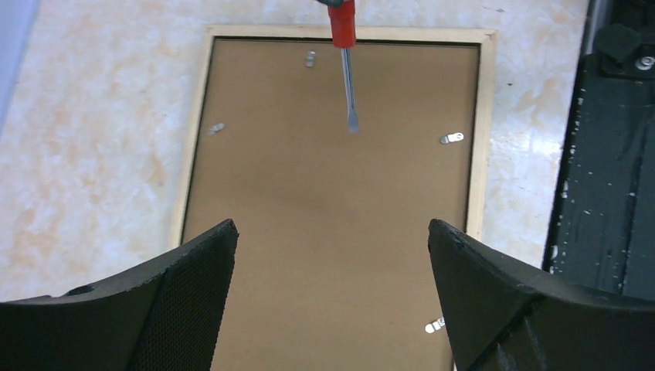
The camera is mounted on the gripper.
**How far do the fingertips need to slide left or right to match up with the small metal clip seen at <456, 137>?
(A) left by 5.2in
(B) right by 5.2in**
B

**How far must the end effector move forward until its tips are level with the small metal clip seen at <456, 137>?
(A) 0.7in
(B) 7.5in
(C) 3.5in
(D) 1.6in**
B

